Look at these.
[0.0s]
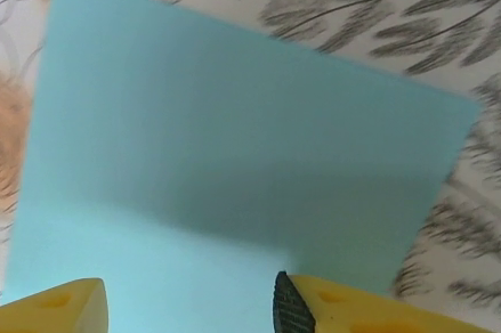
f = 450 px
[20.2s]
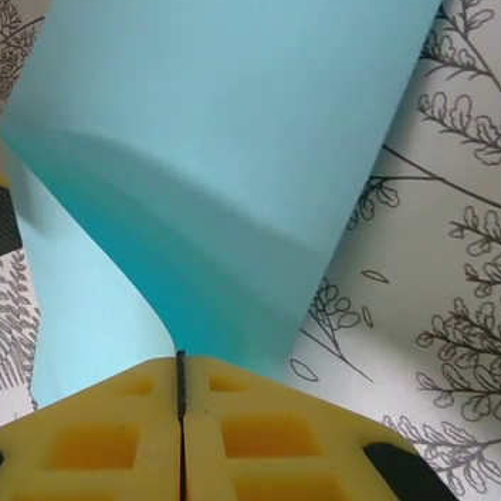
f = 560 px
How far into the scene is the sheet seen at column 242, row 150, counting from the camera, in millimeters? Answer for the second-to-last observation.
100mm
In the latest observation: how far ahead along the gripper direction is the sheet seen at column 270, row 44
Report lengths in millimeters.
38mm
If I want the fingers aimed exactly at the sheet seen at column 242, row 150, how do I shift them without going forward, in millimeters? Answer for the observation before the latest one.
right by 11mm and up by 25mm
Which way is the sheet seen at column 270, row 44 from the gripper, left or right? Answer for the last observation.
right
